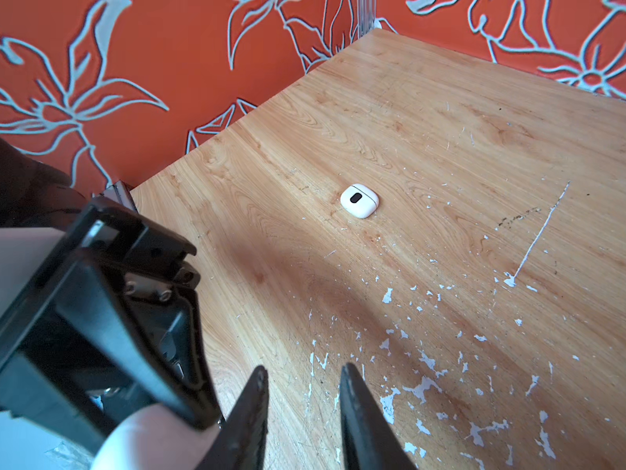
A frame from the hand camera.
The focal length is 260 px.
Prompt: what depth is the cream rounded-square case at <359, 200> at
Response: It's about 38.7 cm away.

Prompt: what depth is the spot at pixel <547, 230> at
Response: It's about 34.2 cm away.

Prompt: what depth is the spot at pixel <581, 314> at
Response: It's about 29.1 cm away.

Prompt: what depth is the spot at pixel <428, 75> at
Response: It's about 54.2 cm away.

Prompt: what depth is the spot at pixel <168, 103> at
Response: It's about 53.1 cm away.

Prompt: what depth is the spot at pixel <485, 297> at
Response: It's about 31.5 cm away.

